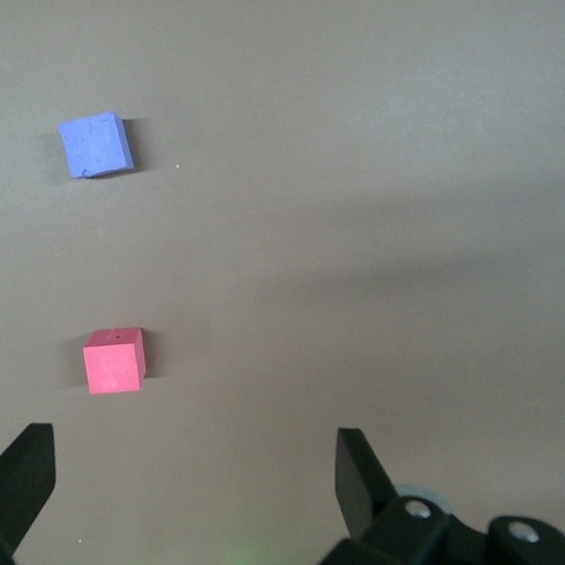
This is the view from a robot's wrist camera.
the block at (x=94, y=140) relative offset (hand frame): left 0.131 meters; up 0.174 meters; forward 0.361 meters
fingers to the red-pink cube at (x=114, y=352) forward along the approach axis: 0.387 meters
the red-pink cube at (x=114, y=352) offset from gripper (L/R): left 0.120 meters
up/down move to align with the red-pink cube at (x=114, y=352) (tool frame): down 0.063 meters
